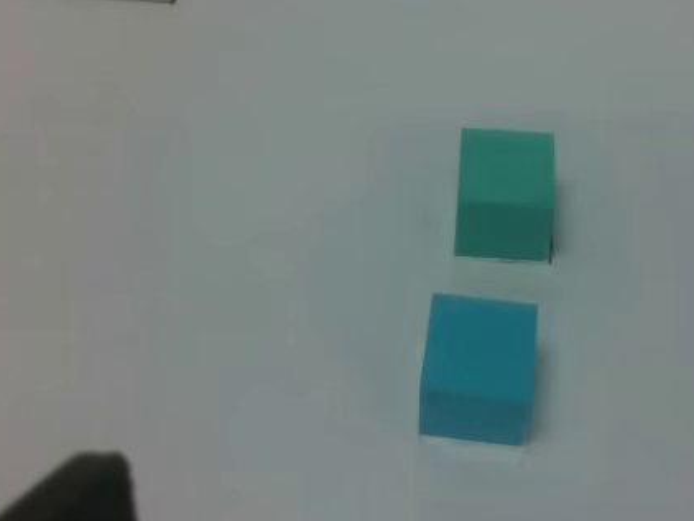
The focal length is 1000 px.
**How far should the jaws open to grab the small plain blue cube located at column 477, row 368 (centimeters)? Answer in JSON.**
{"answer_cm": 4.1}

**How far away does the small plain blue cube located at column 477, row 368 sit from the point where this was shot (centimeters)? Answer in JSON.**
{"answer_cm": 35.8}

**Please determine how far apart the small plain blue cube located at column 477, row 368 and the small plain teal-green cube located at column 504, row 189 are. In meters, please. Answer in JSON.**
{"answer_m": 0.085}

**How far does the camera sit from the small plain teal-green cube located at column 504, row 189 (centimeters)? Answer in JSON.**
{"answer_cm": 41.0}

